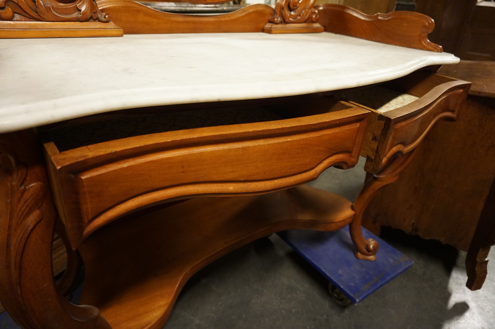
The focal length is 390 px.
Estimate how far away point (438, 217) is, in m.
1.413
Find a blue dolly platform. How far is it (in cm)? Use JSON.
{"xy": [346, 262], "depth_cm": 127.2}
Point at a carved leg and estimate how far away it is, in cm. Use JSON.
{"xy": [366, 199], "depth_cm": 117.2}
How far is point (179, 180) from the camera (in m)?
0.658
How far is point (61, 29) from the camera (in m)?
0.963
